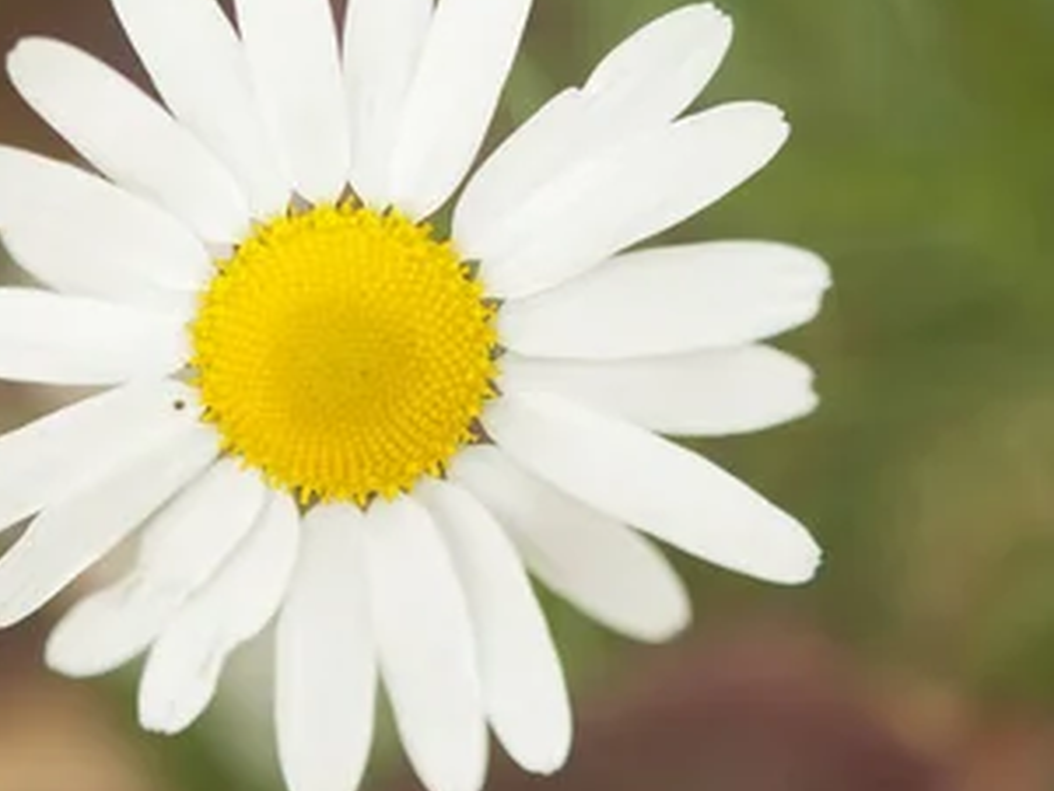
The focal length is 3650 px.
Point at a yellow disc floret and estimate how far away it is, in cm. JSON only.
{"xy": [344, 351], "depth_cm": 15.8}
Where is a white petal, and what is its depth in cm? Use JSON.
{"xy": [467, 50], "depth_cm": 15.3}
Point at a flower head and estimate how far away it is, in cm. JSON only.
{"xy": [365, 344], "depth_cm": 15.8}
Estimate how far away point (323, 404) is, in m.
0.158
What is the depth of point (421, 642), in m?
0.161
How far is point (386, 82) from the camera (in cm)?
15.7
